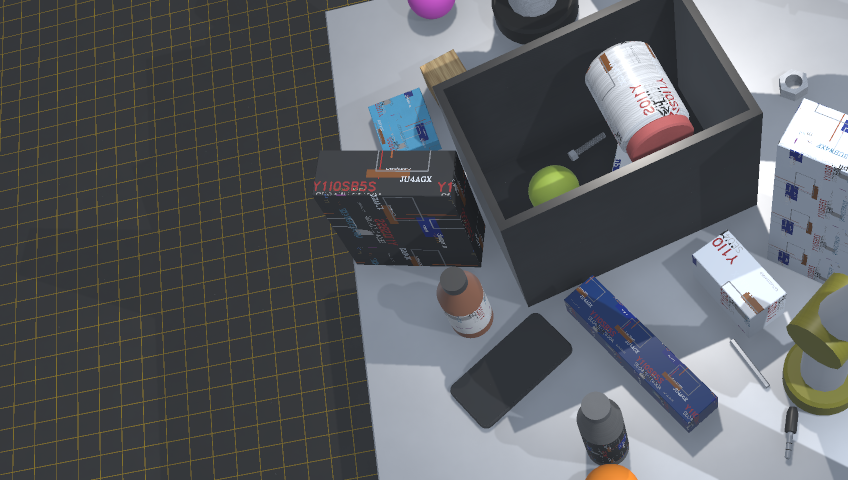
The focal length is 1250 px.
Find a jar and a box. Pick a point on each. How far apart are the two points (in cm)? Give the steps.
Jar: at (637, 99), depth ~ 133.2 cm
Box: at (641, 354), depth ~ 140.6 cm
Gap across the image ~ 28.0 cm
Depth gap = 140.6 - 133.2 = 7.4 cm
Total distance = sqrt(gap across the image**2 + depth gap**2) = sqrt(28.0**2 + 7.4**2) = 29.0 cm
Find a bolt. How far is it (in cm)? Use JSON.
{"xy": [586, 146], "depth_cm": 156.0}
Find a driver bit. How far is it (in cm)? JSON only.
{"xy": [749, 363], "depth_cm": 140.9}
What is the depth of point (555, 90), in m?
1.479
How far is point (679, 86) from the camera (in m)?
1.571
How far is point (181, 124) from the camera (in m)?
2.535
